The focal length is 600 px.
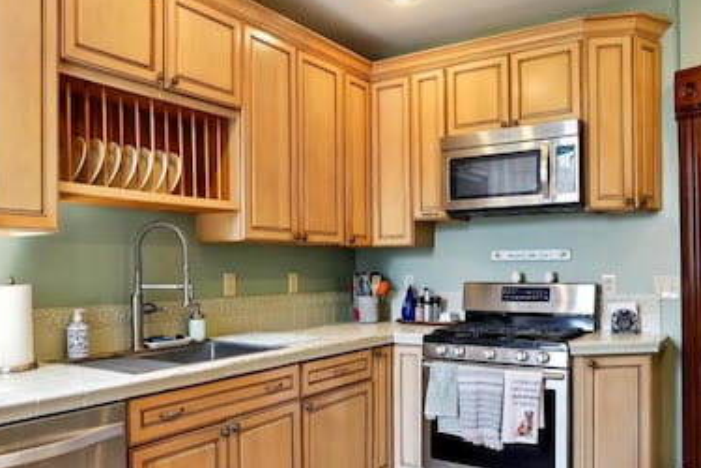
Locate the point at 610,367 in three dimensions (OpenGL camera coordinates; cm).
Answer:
(120, -62, -276)

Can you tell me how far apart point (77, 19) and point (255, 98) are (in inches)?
35.9

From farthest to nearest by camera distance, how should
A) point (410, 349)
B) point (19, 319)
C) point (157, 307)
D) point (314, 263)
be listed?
1. point (314, 263)
2. point (410, 349)
3. point (157, 307)
4. point (19, 319)

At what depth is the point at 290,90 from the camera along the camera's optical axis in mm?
3078

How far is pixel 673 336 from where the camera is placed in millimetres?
3066

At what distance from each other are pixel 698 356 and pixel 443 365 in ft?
4.09

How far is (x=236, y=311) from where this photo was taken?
3.14 meters

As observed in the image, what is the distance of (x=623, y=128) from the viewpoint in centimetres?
304

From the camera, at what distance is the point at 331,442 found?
9.02 ft

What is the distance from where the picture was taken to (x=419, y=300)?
3746 mm

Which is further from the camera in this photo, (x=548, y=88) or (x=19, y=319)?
(x=548, y=88)

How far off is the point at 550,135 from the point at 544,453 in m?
1.57

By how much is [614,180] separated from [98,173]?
2.41 m

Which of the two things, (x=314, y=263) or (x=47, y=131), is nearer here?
(x=47, y=131)

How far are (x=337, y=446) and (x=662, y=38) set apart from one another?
2.65 meters

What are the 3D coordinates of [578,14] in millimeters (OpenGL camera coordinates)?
(1280, 1226, -3463)

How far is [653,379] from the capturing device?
9.32ft

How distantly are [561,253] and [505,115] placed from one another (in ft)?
2.74

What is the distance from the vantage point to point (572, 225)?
3.38 meters

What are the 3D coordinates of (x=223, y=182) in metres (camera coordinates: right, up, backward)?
(-0.60, 0.24, -2.83)

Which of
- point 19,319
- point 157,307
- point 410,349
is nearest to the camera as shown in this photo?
point 19,319

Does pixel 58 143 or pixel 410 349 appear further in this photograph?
pixel 410 349

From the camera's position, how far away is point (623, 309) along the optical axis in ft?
10.4
